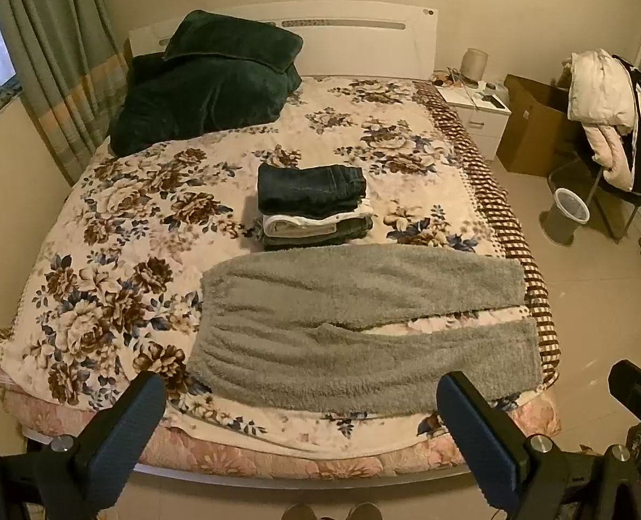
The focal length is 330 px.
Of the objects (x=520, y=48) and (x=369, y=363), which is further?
(x=520, y=48)

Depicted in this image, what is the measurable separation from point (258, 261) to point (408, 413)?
1.698ft

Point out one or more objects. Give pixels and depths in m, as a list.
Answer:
- grey fleece pants (352, 331): 0.724 m
- bed (109, 212): 0.958 m
- dark green blanket (206, 83): 1.166 m

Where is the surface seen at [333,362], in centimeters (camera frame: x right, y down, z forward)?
(2.8, 21.6, 67.5)

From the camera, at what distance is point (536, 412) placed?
2.006 ft

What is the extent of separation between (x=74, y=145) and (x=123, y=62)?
2.174ft

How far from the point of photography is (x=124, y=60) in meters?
1.408

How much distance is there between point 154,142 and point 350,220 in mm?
921

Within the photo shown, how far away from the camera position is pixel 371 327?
2.386 feet

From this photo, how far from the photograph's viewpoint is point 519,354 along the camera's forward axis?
2.195ft

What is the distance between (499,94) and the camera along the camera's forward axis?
1.594 meters

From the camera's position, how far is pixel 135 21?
125.3cm

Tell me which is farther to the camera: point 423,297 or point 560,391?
point 560,391

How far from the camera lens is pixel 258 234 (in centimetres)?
89.0

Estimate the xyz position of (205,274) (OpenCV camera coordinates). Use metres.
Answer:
(-0.296, 0.035, 0.819)

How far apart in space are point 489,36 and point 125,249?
2.089 metres

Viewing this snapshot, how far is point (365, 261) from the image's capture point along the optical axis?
0.837 meters

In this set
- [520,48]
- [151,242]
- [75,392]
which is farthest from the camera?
[520,48]
